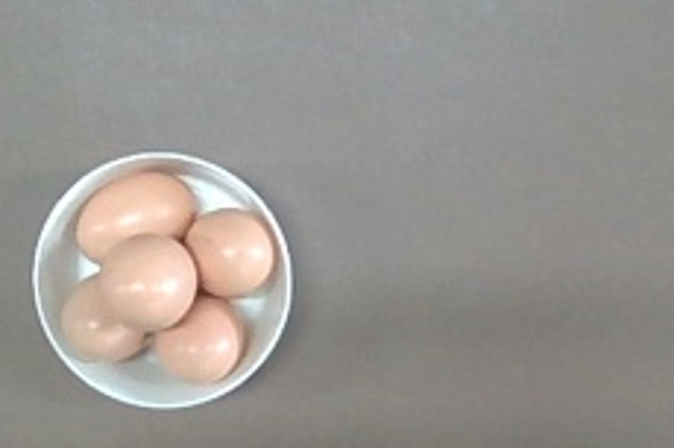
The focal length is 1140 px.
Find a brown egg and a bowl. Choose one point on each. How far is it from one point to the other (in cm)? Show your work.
Brown egg: at (142, 206), depth ~ 52.4 cm
Bowl: at (142, 385), depth ~ 53.5 cm
Offset in the image plane ~ 8.3 cm
Depth offset = 53.5 - 52.4 = 1.1 cm
Straight-line distance = sqrt(offset in the image plane**2 + depth offset**2) = sqrt(8.3**2 + 1.1**2) = 8.4 cm
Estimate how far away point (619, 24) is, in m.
0.548
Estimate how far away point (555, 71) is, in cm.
55.1
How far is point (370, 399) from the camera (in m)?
0.578
